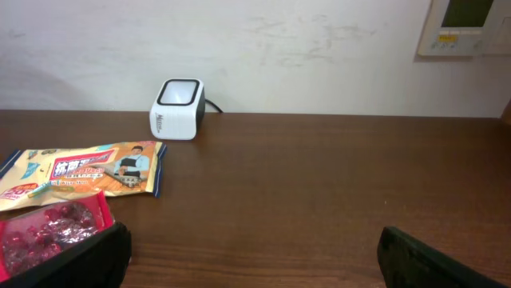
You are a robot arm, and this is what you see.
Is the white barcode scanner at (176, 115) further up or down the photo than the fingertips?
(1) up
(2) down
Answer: (1) up
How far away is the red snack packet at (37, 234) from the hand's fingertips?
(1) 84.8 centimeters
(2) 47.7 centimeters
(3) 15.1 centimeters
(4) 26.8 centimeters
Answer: (4) 26.8 centimeters
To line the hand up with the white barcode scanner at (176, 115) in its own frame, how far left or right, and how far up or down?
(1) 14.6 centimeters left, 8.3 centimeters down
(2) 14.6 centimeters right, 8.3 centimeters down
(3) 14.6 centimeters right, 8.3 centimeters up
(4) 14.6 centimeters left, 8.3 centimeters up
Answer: (1) 14.6 centimeters left, 8.3 centimeters down
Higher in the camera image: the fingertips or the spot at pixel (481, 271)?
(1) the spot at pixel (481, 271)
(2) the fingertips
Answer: (2) the fingertips
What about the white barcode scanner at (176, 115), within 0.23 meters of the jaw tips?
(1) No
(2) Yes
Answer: (1) No
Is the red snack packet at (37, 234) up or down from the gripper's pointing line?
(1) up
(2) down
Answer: (2) down
